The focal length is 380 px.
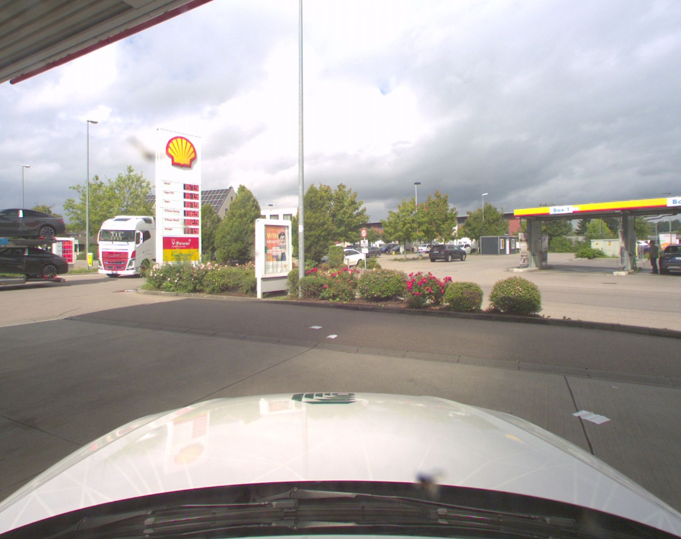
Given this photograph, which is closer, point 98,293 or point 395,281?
point 395,281

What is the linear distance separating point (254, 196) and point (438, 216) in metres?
19.8

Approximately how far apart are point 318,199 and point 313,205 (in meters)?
0.54

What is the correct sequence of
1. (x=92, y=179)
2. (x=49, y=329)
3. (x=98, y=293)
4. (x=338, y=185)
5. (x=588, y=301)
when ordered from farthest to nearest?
1. (x=92, y=179)
2. (x=338, y=185)
3. (x=98, y=293)
4. (x=588, y=301)
5. (x=49, y=329)

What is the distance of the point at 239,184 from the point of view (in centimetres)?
3370

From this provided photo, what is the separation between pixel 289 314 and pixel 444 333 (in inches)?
154

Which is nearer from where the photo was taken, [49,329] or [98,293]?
[49,329]

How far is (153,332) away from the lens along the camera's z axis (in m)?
7.69

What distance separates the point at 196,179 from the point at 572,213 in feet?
74.4

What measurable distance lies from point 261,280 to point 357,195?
20.4 meters

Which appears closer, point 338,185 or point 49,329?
point 49,329

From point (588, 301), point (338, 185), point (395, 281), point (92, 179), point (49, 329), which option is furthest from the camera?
point (92, 179)

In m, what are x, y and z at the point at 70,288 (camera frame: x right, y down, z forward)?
(-13.05, 0.88, 17.92)

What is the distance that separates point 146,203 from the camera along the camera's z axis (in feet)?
194

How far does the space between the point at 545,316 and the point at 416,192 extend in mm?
33459

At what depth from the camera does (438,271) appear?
2478cm

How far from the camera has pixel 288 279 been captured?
13101 mm

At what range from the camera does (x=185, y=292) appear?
14022 mm

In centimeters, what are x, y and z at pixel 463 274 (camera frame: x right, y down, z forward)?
(678, 25, 2185)

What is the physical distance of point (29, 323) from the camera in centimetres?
900

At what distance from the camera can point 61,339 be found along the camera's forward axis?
7.09m

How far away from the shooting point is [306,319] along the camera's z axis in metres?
8.70

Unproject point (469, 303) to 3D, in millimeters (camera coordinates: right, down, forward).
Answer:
(2876, 733, 8947)
